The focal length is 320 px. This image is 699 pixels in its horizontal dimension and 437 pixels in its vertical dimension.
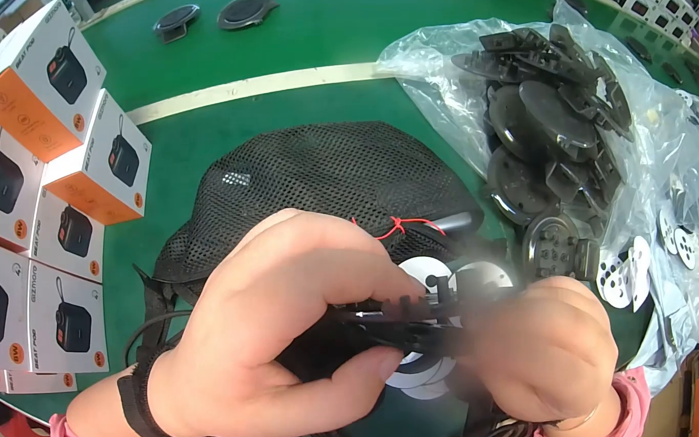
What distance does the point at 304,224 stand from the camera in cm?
10.3

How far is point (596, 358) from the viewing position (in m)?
0.09

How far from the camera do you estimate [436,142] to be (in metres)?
0.32

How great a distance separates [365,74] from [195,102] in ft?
0.71

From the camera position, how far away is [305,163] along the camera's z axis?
24.6 cm

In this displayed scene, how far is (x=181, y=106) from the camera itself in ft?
1.11

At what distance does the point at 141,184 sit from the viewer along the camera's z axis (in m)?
0.29

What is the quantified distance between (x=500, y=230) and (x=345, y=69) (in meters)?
0.26

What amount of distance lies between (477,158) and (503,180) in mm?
41

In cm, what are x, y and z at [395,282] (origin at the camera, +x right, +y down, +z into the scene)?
(1.4, 1.9, 9.3)

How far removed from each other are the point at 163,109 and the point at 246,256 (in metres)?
0.35

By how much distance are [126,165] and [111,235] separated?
89mm

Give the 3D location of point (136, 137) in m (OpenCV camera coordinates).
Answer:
(-0.239, -0.091, 0.285)

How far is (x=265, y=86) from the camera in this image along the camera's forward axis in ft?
1.14

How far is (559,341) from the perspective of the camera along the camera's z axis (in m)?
0.09

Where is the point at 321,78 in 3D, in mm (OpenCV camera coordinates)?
(-34, -169, 353)

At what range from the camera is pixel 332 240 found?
102 millimetres
